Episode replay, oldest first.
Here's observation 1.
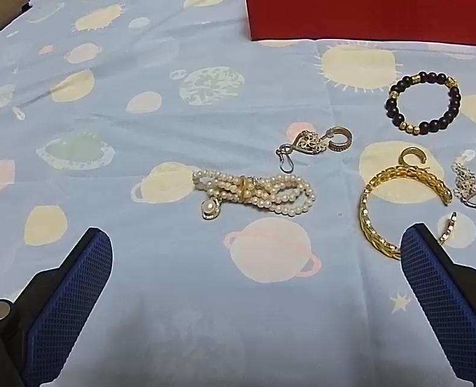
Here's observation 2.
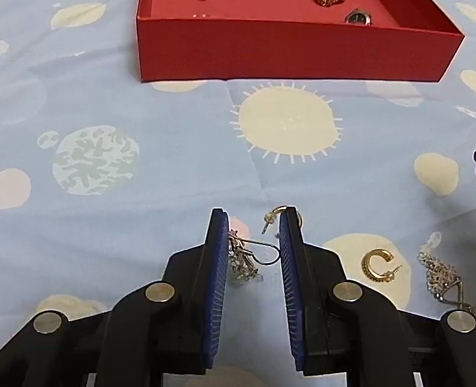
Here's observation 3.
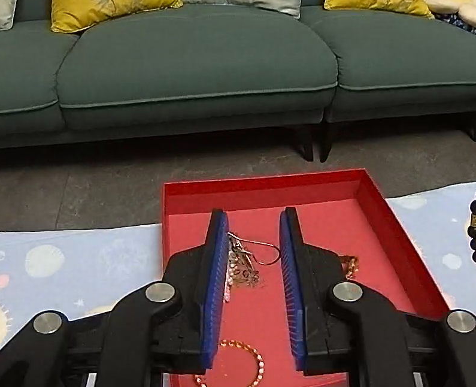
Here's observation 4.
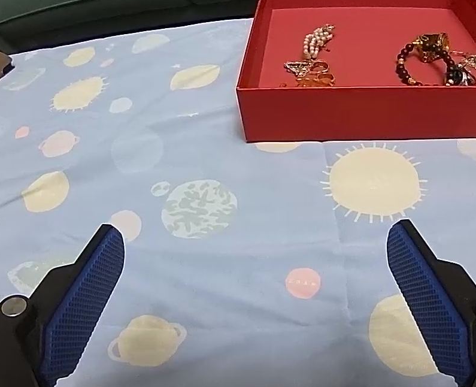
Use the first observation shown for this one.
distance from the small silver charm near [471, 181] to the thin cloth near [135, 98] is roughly 10.0 inches
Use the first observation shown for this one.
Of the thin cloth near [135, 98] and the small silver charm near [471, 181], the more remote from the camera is the thin cloth.
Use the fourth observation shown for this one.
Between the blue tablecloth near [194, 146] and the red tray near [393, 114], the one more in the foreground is the red tray.
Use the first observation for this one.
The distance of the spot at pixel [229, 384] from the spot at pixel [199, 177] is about 4.6 inches.
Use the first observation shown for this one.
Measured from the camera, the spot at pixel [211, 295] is 7.3 inches away.
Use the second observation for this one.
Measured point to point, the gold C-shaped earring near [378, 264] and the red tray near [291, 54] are 5.6 inches apart.
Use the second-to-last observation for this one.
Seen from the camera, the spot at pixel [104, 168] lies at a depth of 43.1 inches.
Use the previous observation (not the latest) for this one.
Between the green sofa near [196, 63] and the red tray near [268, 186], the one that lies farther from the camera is the green sofa.
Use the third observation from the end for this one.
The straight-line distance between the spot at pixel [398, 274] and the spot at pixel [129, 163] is 6.1 inches.
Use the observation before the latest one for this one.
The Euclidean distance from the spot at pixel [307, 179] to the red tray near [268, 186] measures 1.9 inches.
